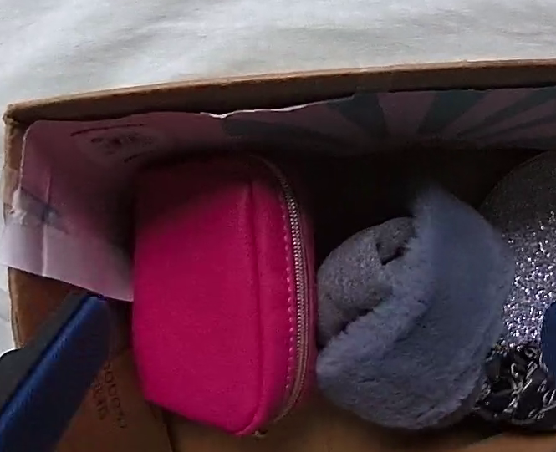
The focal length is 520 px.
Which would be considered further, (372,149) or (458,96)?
(372,149)

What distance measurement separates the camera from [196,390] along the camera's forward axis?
18.2cm

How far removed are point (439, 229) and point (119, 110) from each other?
0.106m

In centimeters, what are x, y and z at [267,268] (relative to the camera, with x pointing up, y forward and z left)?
(-1.4, 16.9, 0.3)

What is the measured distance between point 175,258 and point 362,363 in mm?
74

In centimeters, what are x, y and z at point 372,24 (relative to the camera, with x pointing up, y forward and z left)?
(9.4, 22.5, -4.4)

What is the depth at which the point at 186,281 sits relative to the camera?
0.180 metres

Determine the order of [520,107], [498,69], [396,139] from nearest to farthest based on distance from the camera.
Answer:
[498,69]
[520,107]
[396,139]

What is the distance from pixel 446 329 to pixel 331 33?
0.469 feet

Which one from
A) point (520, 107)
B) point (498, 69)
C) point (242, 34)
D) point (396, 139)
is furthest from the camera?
point (242, 34)

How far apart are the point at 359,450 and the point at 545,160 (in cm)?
15.4

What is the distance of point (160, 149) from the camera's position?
17.4 cm

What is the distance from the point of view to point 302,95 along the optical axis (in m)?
0.140

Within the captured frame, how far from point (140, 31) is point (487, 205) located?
0.178 metres

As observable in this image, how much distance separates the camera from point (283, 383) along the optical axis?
0.171 metres

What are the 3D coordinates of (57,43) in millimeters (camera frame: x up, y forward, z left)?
(86, 228, 112)

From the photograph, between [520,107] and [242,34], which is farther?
[242,34]

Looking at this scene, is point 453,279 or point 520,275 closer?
point 453,279

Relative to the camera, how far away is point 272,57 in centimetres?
22.6

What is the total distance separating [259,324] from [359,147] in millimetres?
79

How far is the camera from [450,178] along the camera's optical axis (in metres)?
0.215

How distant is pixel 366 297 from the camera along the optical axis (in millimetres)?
163

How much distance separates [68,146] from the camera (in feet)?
0.520
